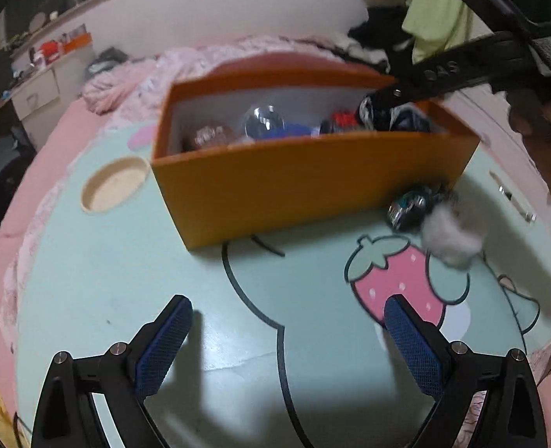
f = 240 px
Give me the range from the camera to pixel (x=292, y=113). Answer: 220 millimeters or so.
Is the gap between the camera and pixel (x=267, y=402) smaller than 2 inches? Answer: no
